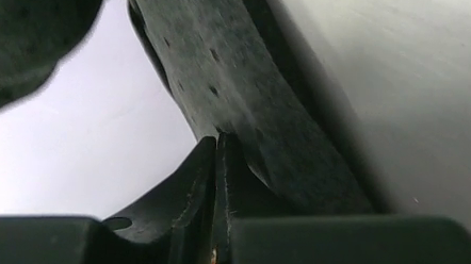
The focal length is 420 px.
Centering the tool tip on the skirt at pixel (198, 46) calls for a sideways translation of 4 mm to the left.
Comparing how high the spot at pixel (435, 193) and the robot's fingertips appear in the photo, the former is lower.
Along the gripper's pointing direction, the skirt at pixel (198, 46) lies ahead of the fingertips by 15 mm.
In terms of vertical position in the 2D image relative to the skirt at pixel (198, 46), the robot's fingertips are further down.
